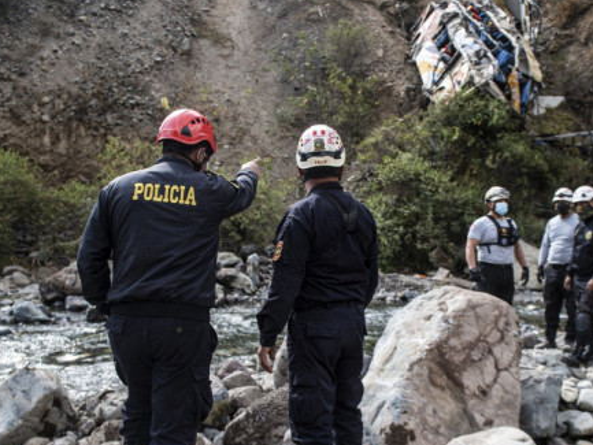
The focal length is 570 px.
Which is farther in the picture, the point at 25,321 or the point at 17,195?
the point at 17,195

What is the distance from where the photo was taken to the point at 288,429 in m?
4.09

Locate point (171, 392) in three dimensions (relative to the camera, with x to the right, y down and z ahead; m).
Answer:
(-0.63, 0.86, 2.94)

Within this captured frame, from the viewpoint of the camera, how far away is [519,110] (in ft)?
60.0

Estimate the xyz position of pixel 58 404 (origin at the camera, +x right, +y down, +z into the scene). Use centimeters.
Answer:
(-192, 148, 478)

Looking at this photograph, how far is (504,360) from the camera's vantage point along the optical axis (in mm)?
4429

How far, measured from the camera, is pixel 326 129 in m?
3.49

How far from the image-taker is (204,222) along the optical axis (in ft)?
10.4

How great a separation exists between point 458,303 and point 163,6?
79.9 feet

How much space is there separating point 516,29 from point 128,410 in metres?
21.1

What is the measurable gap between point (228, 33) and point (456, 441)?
81.5 feet

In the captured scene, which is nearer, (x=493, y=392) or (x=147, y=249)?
(x=147, y=249)

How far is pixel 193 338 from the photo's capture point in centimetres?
299

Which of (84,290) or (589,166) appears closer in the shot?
(84,290)

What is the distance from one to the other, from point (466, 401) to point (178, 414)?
2195mm

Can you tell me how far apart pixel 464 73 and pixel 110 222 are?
56.1ft

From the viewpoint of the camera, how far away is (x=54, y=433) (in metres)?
4.68

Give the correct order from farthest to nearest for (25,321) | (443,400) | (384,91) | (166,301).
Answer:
(384,91) > (25,321) > (443,400) > (166,301)

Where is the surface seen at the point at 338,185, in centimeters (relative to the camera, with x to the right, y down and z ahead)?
(26, -22, 349)

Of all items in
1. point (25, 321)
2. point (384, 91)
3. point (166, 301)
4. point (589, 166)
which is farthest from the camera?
point (384, 91)

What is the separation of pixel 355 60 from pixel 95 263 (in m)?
21.8

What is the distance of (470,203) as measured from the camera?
16063 millimetres

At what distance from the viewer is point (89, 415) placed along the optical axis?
4890 mm
